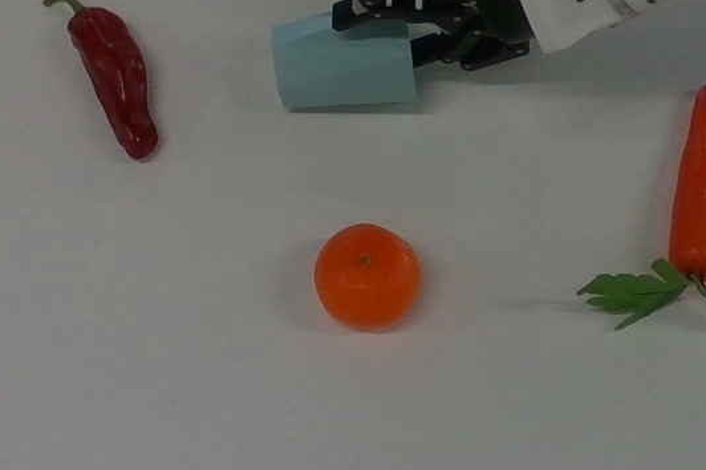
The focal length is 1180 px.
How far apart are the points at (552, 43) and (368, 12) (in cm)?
17.0
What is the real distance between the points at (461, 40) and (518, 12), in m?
0.086
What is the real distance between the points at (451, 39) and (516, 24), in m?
0.112
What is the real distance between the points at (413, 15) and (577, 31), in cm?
14.4
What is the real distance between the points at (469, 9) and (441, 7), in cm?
2.0
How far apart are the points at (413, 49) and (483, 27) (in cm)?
9.2
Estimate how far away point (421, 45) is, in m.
0.931
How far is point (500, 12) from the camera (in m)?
0.807
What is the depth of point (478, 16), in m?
0.852
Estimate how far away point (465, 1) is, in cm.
83.5
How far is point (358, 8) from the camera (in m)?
0.855
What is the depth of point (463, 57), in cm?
92.3
